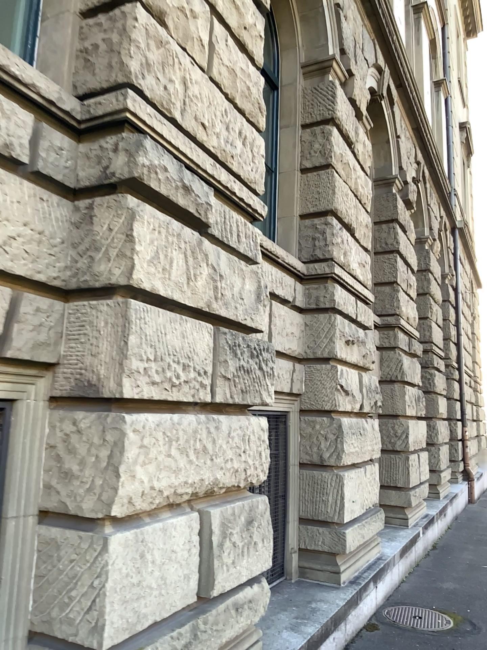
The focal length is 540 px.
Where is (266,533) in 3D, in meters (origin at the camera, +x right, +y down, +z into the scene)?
(0.15, 1.37, 3.46)

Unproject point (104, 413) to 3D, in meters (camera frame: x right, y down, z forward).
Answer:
(-0.61, 0.42, 2.39)

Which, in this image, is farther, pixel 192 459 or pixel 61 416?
pixel 192 459

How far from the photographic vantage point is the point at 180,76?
3094 millimetres

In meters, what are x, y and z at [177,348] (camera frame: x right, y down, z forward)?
(-0.33, 0.15, 2.75)

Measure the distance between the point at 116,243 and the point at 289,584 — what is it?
11.8ft

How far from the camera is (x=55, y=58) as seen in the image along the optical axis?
282cm

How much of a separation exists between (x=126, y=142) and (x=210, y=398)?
141 cm

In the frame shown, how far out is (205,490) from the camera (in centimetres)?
295

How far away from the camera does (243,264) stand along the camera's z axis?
144 inches

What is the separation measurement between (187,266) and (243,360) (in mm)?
774

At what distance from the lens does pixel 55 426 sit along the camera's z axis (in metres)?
2.44

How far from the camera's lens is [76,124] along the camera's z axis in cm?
269

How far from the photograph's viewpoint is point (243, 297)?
3609 mm

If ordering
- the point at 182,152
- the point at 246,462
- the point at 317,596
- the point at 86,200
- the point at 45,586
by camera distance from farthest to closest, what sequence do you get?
the point at 317,596 > the point at 246,462 > the point at 182,152 > the point at 86,200 > the point at 45,586

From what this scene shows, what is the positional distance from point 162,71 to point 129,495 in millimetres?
2187

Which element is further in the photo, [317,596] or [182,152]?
[317,596]

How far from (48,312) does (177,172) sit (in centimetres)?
100

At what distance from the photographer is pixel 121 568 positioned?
228 cm

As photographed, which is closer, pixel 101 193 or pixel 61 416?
pixel 61 416

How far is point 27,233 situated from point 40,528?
130 centimetres

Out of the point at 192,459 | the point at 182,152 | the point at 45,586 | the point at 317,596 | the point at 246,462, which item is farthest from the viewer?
the point at 317,596

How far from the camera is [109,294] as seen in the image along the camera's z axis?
2570 mm
